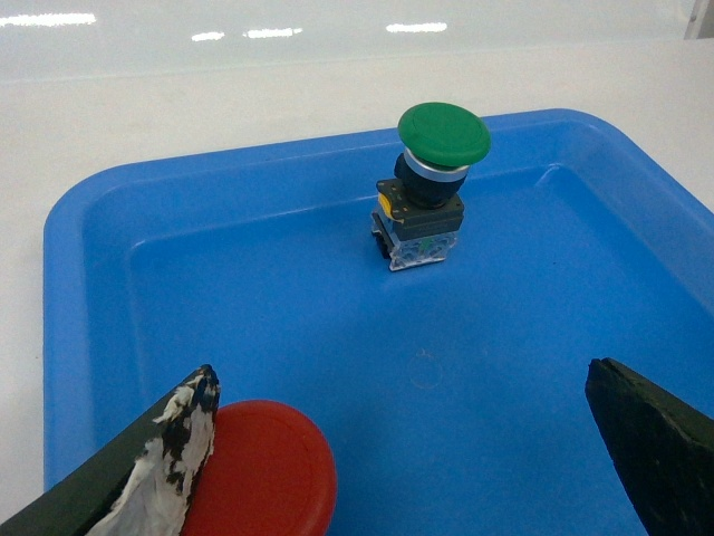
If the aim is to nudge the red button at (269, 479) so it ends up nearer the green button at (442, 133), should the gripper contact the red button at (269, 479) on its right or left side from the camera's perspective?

left

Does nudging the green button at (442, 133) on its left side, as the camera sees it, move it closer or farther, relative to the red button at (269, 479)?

farther

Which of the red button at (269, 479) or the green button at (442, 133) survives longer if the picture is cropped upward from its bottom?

the green button

